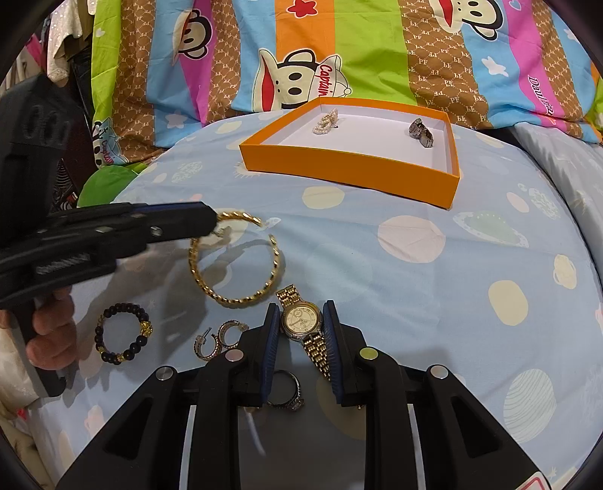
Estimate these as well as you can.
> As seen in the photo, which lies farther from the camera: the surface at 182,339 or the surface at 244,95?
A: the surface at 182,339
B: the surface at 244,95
B: the surface at 244,95
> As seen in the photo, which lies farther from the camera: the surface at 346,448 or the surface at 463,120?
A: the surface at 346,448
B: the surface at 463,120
B: the surface at 463,120
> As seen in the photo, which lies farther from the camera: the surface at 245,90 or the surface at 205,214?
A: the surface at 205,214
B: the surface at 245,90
B: the surface at 245,90
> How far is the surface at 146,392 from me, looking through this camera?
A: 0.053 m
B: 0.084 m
A: 0.053 m
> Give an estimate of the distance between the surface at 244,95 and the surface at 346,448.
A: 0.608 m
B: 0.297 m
A: 0.608 m
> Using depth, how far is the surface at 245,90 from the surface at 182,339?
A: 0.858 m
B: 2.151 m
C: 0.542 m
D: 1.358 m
C: 0.542 m
